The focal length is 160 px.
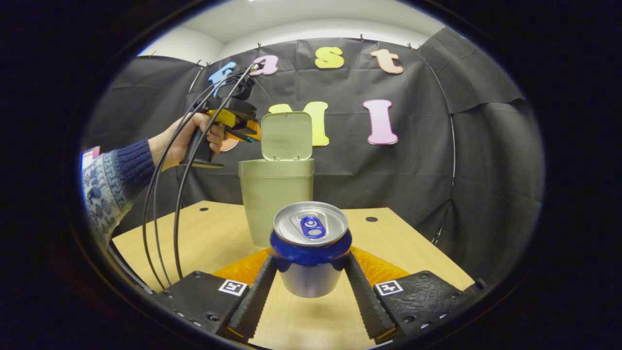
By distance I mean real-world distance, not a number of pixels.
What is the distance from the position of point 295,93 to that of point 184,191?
42.64 inches

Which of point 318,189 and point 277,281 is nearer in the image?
point 277,281

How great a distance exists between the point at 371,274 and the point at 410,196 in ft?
2.758

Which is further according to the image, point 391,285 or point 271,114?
point 271,114

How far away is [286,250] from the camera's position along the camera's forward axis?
9.7cm

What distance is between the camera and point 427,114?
635 millimetres

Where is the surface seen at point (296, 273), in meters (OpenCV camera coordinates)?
(-0.013, 0.080, 0.098)

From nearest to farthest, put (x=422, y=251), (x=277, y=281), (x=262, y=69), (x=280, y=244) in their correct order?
1. (x=280, y=244)
2. (x=277, y=281)
3. (x=422, y=251)
4. (x=262, y=69)

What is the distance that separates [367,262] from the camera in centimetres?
10.2

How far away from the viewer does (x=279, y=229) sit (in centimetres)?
10.3

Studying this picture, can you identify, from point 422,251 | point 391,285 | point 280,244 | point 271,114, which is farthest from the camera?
point 271,114

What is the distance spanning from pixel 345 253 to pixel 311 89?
3.140 ft

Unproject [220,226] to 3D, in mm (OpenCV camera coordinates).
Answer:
(-379, 215, 528)

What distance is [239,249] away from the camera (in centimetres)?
39.4

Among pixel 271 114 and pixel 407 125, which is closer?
pixel 271 114

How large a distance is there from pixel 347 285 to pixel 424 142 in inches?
33.27

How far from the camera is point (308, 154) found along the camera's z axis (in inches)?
21.89

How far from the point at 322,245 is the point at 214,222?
65.4 cm

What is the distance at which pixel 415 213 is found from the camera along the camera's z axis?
75.7 centimetres

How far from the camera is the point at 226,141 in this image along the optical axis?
815mm

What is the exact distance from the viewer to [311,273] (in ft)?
0.311

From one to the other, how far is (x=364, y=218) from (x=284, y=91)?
921mm

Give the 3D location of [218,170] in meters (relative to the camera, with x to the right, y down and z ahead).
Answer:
(-0.586, -0.067, 0.831)
